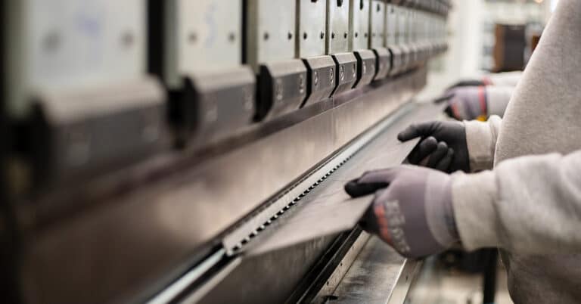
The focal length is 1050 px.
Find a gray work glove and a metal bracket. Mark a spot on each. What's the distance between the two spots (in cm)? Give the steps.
Gray work glove: at (408, 209), depth ≈ 132.9 cm
Metal bracket: at (95, 129), depth ≈ 93.8 cm
Gap across the image ≈ 33.6 cm
Depth gap = 132.9 - 93.8 = 39.1 cm
Total distance = √(gap across the image² + depth gap²) = √(33.6² + 39.1²) = 51.6 cm
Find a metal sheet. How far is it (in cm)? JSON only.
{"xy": [315, 221], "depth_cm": 126.8}
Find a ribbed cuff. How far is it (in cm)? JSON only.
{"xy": [475, 209], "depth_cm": 133.7}
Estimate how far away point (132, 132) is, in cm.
98.4
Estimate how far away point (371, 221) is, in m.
1.364
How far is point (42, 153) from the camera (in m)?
0.897
